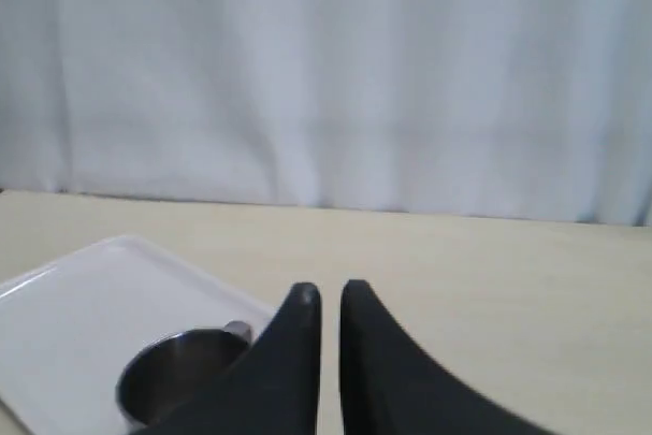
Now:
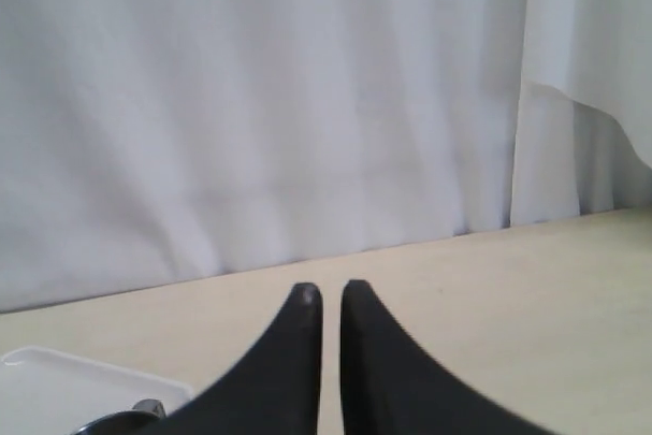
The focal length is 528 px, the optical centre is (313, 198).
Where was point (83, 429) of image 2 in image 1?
[177, 335]
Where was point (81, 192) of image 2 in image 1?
[200, 97]
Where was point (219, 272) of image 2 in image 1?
[317, 204]
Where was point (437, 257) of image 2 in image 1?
[553, 241]
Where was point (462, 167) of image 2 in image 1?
[608, 149]
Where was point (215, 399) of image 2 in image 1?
on the gripper
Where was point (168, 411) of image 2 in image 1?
[251, 332]
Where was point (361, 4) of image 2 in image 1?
out of view
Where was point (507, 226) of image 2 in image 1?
[642, 224]
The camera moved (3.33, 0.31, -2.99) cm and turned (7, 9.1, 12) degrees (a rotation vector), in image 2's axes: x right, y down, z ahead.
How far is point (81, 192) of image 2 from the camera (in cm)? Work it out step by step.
In image 1: (200, 97)
Lens distortion: small
With the camera's turn undone = (200, 97) rotated by (-7, -9.1, -12) degrees = (98, 194)
Disparity in x = 98 - 81 = 17 px
Pixels from centre = 98 - 313 = -215 px
Depth = (focal length * move right - pixels from centre * move ahead) / disparity = (528 * 3.33 - (-215) * (-2.99)) / 17 = (1758.24 - 642.85) / 17 = 1115.39 / 17 = 65.6 cm
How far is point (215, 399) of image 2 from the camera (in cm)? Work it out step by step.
In image 1: it moves with the camera, so can't triangulate
Depth by eye: about 6.9 cm
